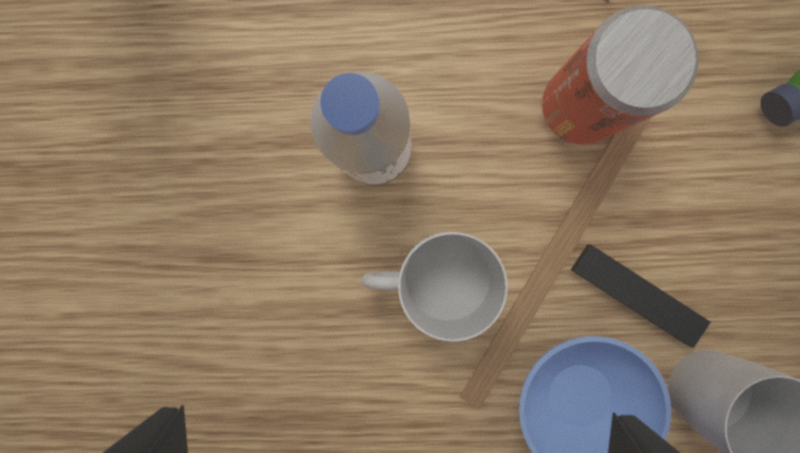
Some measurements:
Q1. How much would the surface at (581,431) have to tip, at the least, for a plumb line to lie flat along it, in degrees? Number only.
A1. 53

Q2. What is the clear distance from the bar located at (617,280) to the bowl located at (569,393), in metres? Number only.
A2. 0.03

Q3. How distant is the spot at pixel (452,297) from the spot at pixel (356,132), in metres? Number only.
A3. 0.20

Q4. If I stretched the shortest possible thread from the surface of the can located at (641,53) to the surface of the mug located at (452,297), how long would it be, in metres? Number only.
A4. 0.11

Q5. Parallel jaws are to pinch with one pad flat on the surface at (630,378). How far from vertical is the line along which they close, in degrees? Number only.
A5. 46

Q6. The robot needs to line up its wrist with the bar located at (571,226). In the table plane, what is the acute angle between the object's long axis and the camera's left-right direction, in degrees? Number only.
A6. 60

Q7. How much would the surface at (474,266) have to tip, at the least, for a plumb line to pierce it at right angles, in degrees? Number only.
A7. 0

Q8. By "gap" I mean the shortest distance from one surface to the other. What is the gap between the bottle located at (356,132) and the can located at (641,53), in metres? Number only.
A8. 0.11

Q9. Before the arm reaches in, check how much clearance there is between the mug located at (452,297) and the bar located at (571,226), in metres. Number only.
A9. 0.02

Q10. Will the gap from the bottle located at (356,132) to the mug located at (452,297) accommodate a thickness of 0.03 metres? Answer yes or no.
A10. Yes.

